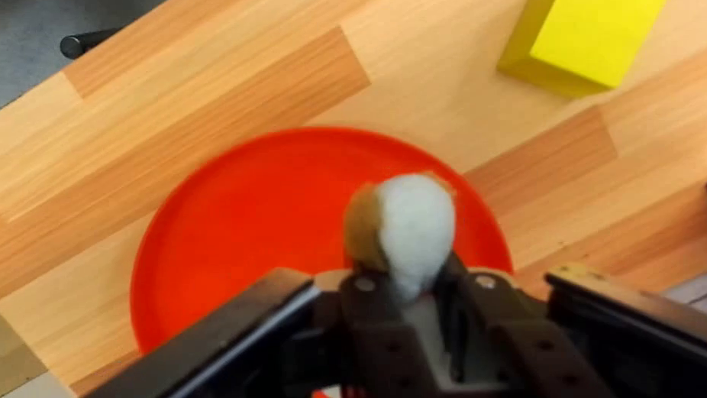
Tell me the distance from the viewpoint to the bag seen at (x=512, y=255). I don't see any bag in this image.
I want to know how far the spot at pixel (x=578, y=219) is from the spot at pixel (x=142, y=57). 222 mm
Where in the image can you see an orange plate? (x=243, y=218)
